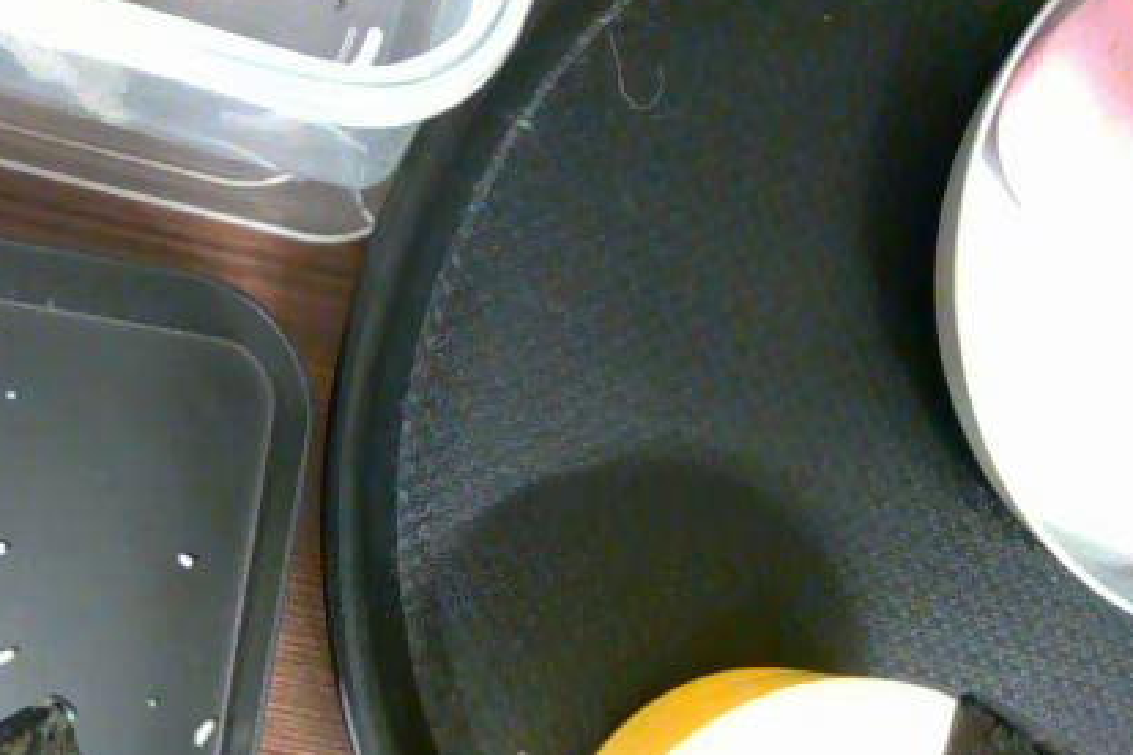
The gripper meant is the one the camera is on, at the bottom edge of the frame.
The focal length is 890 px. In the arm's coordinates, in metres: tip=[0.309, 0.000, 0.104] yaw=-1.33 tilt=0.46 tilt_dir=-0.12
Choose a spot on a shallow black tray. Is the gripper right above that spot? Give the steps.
Shallow black tray: at (124, 469)
Spot straight below the gripper: (433, 565)
Error right in the picture ≈ -0.068 m
Error up in the picture ≈ 0.023 m
Picture right, in the arm's axes = (cos(yaw), sin(yaw)) = (cos(-1.33), sin(-1.33)) = (0.238, -0.971)
Picture up, in the arm's axes = (-sin(yaw), cos(yaw)) = (0.971, 0.238)
Move = error right * picture right + error up * picture up = -0.068 * (0.238, -0.971) + 0.023 * (0.971, 0.238) = (0.006, 0.072) m
Goal = tip + move = (0.309, 0.000) + (0.006, 0.072) = (0.315, 0.072) m
Length of the move = sqrt(0.006^2 + 0.072^2) = 0.072 m
Lined up (within 0.02 m)? 0.072 >= 0.02, so no
